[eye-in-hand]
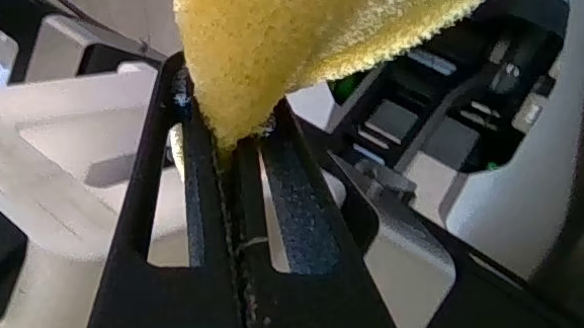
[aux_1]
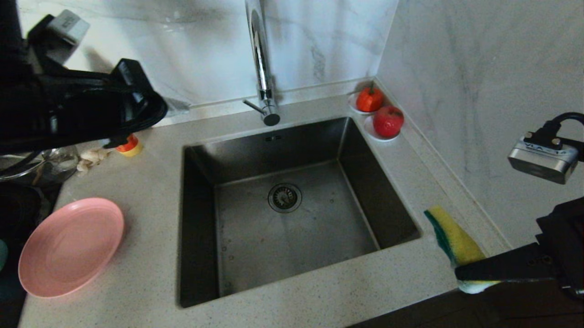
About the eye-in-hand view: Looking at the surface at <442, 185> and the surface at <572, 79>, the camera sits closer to the surface at <572, 79>.
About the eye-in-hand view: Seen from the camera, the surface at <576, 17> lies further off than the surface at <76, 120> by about 549 mm.
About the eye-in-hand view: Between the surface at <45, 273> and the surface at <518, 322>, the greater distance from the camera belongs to the surface at <518, 322>.
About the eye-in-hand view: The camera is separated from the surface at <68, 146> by 361 mm.
